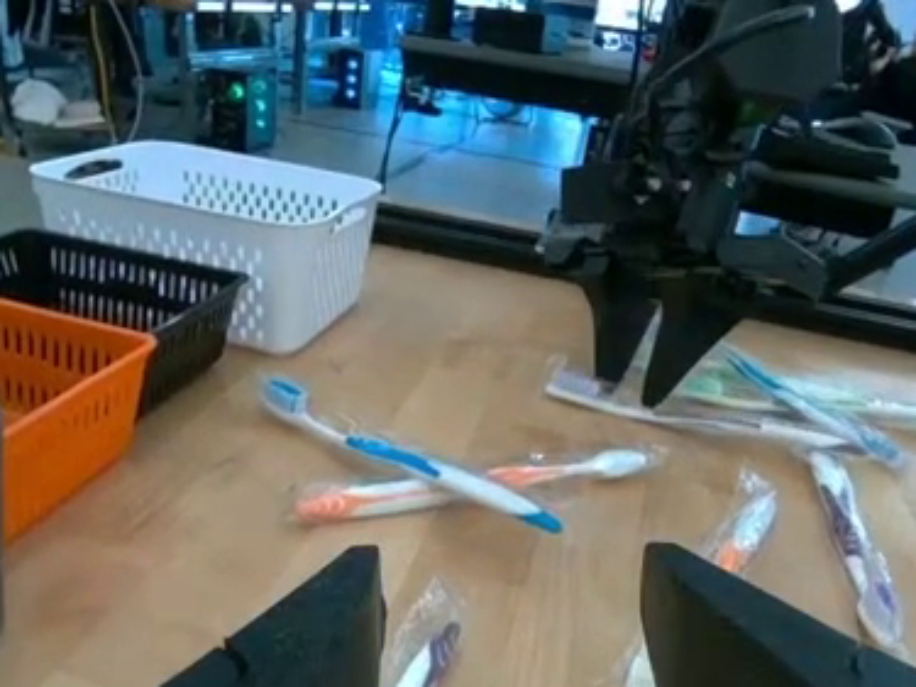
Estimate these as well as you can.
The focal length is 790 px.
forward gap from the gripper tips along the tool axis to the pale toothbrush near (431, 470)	24.3cm.
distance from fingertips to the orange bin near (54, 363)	32.9cm.
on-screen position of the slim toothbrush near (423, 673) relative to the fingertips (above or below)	Below.
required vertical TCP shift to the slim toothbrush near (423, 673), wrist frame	Down 11.8cm.
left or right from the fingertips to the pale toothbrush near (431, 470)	Left.
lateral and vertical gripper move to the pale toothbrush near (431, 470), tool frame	Left 1.2cm and down 8.6cm.
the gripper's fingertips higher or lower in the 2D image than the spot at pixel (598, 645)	Higher.
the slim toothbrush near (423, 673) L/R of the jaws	Left.
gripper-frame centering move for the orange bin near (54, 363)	Left 19.1cm and down 4.1cm.
